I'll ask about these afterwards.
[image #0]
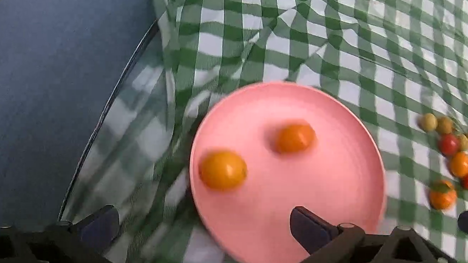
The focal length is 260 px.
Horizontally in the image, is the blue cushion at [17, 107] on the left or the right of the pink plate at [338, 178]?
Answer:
Left
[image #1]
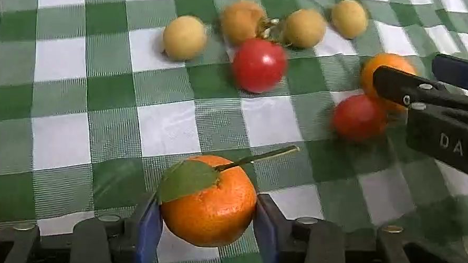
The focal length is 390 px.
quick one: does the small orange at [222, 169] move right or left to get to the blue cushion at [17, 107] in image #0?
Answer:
Left
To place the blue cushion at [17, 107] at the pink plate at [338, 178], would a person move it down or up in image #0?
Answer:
Down
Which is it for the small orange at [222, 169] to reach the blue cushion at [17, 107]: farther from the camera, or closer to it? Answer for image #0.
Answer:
Closer
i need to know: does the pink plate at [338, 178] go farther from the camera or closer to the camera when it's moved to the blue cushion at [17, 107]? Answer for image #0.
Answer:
Closer
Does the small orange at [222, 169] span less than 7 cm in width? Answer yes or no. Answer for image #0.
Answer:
Yes
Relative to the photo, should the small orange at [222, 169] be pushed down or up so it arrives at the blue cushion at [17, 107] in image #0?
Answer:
Up
